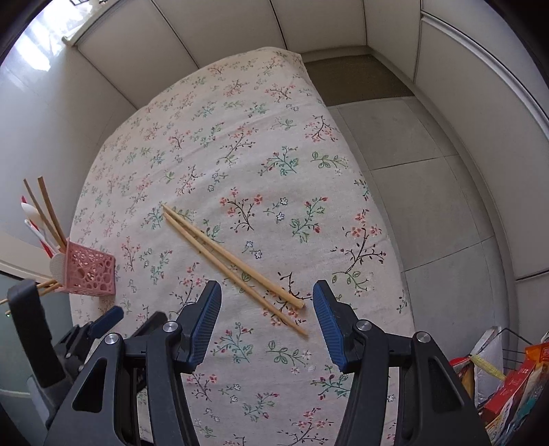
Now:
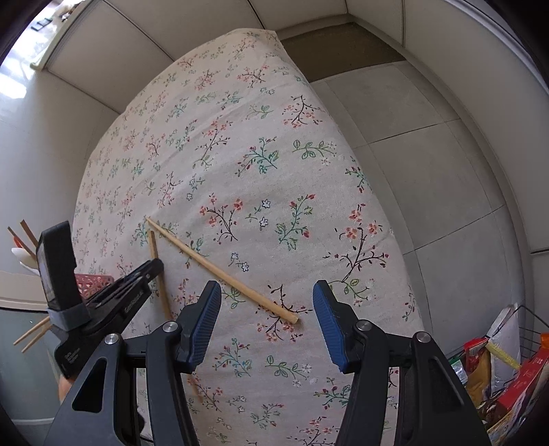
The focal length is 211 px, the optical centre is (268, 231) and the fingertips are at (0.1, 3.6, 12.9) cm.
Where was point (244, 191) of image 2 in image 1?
[265, 189]
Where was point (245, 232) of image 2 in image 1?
[262, 224]
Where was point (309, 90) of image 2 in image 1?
[328, 112]
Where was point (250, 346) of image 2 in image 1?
[253, 330]
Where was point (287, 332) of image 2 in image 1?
[291, 317]
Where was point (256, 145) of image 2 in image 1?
[279, 152]
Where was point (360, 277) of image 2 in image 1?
[361, 269]
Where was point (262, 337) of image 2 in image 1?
[266, 322]
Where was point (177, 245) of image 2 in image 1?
[192, 230]
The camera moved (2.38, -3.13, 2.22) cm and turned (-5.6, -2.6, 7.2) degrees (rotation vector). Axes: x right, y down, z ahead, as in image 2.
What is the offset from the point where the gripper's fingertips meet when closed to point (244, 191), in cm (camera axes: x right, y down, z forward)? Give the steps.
Same point in image 1: (265, 189)
Lens distortion: small
Without the rotation = (265, 189) rotated by (5.6, 2.6, -7.2) degrees = (268, 167)
Disparity in x = 268 - 244 = 24 px
Pixels from centre = 268 - 268 = 0 px
Depth = (focal length × move right - pixels from centre × move ahead) / disparity = (211 × 2.38 - 0 × 2.22) / 24 = (502.18 - 0) / 24 = 502.18 / 24 = 20.9 cm
Right of the camera = (x - centre x) × depth / focal length = (244 - 268) × 20.9 / 211 = -2.4 cm
Down from the camera = (y - centre y) × depth / focal length = (191 - 231) × 20.9 / 211 = -4.0 cm
Offset = (right, down, depth) - fingertips = (-2.4, -4.0, 20.9) - (0.1, 3.6, 12.9) = (-2.5, -7.6, 8.0) cm
Between the fingers? no
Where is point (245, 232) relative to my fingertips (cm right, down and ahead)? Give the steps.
Same point in image 1: (262, 224)
Lens distortion: small
Without the rotation = (262, 224) rotated by (5.6, 2.6, -7.2) degrees = (269, 203)
Disparity in y = 203 - 232 = -29 px
Pixels from centre = 203 - 231 = -28 px
Depth = (focal length × move down - pixels from centre × move ahead) / disparity = (211 × (-3.13) - (-28) × 2.22) / (-29) = (-660.43 - (-62.16)) / (-29) = -598.27 / (-29) = 20.6 cm
Right of the camera = (x - centre x) × depth / focal length = (245 - 268) × 20.6 / 211 = -2.2 cm
Down from the camera = (y - centre y) × depth / focal length = (232 - 231) × 20.6 / 211 = 0.1 cm
Offset = (right, down, depth) - fingertips = (-2.2, 0.1, 20.6) - (0.1, 3.6, 12.9) = (-2.3, -3.5, 7.7) cm
Between the fingers? no
